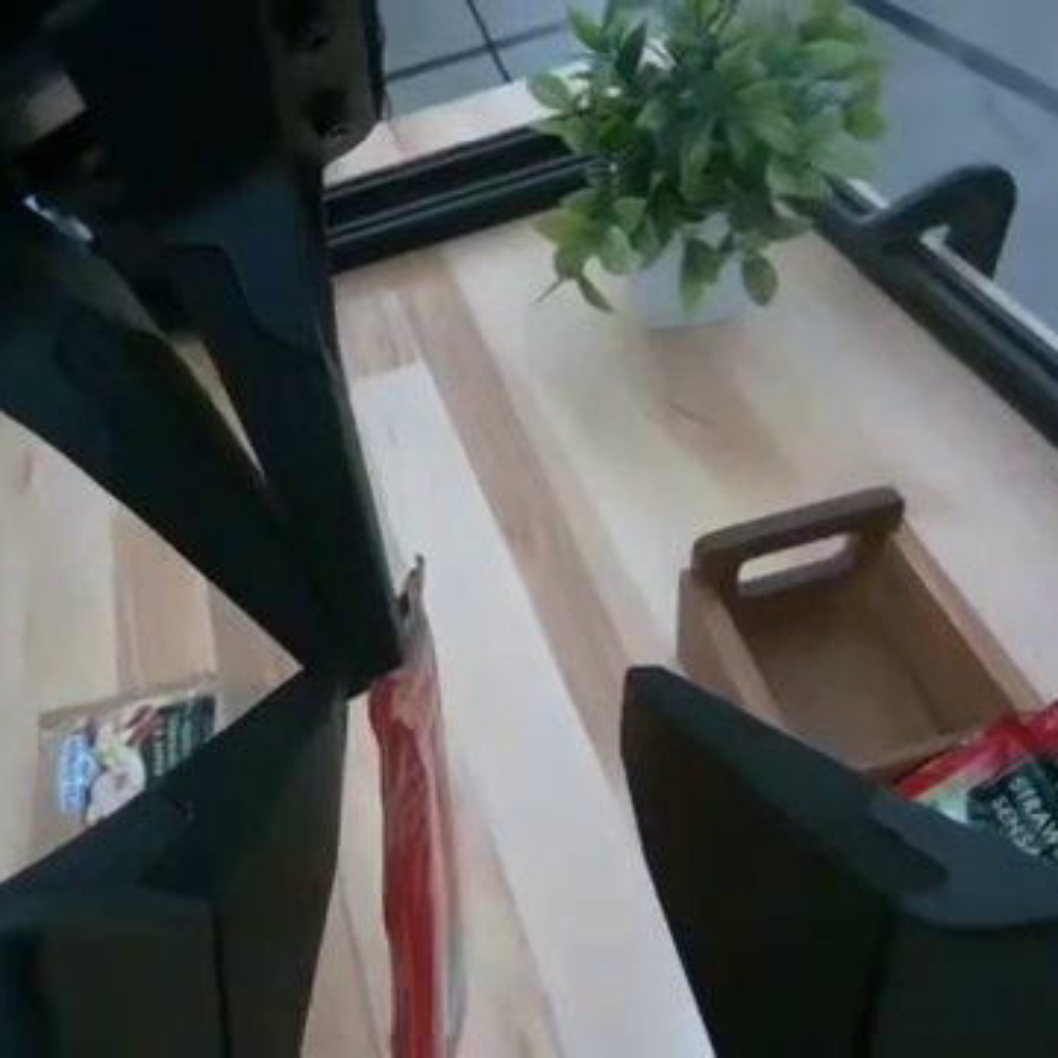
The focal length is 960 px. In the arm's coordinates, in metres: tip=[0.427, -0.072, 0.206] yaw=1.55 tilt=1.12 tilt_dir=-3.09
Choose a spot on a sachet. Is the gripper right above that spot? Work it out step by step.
Sachet: at (409, 794)
Going straight down, the gripper lands: below the image
Error right in the image ≈ -0.012 m
Error up in the image ≈ 0.002 m
Image right, in the arm's axes = (cos(yaw), sin(yaw)) = (cos(1.55), sin(1.55)) = (0.021, 1.000)
Image up, in the arm's axes = (-sin(yaw), cos(yaw)) = (-1.000, 0.021)
Move = error right × image right + error up × image up = -0.012 × (0.021, 1.000) + 0.002 × (-1.000, 0.021) = (-0.002, -0.012) m
Goal = tip + move = (0.427, -0.072) + (-0.002, -0.012) = (0.425, -0.084) m
Distance to move = √((-0.002)² + (-0.012)²) = 0.012 m
Lined up (within 0.02 m)? 0.012 < 0.02, so yes
